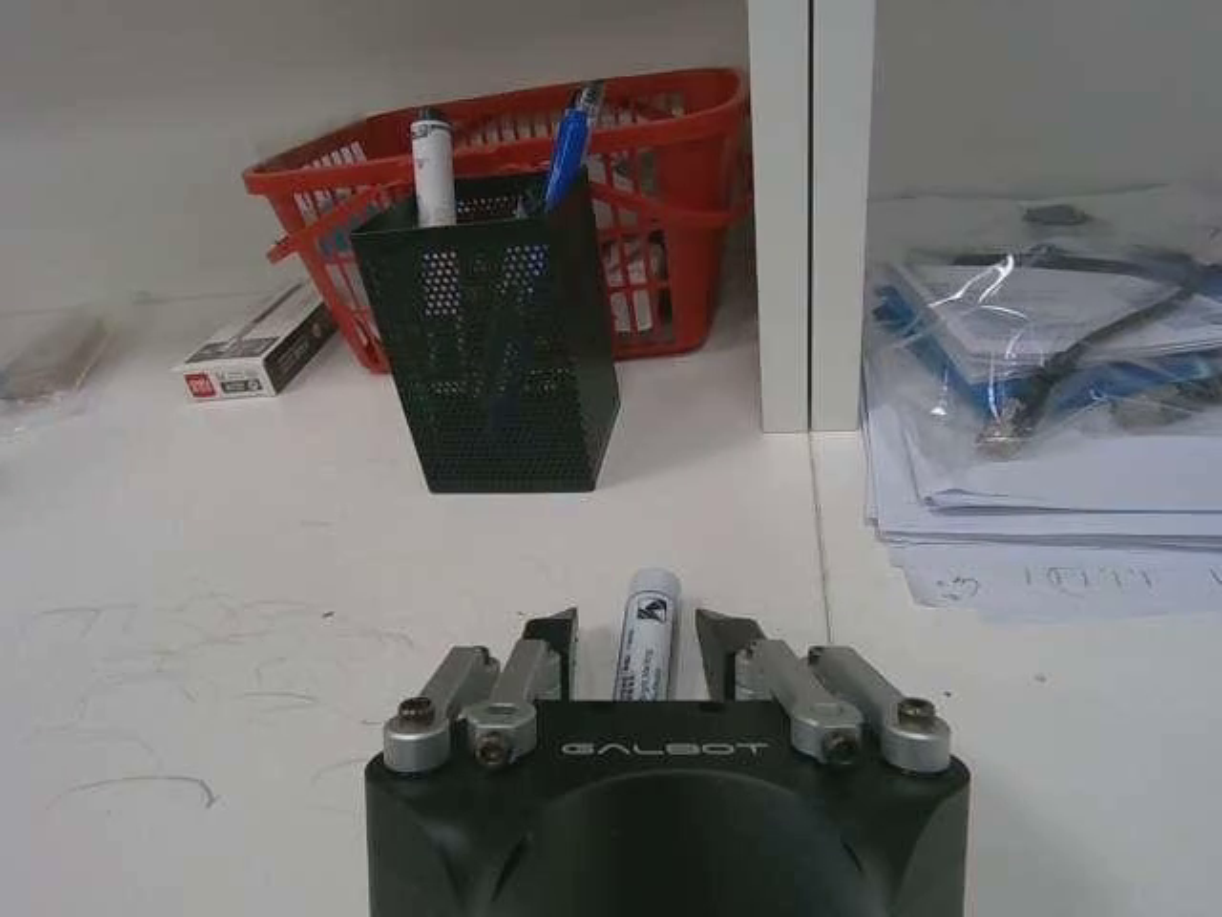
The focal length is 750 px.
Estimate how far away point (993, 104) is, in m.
0.444
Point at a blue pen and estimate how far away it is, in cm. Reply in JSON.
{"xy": [566, 138], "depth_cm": 27.6}
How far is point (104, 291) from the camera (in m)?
0.622
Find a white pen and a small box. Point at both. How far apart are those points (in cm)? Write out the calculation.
White pen: at (650, 639), depth ≈ 21.2 cm
Small box: at (258, 346), depth ≈ 43.2 cm
Difference in the image plane ≈ 24.3 cm
Depth difference = 43.2 - 21.2 = 22.0 cm
Straight-line distance = √(difference in the image plane² + depth difference²) = √(24.3² + 22.0²) = 32.8 cm
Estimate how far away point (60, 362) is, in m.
0.483
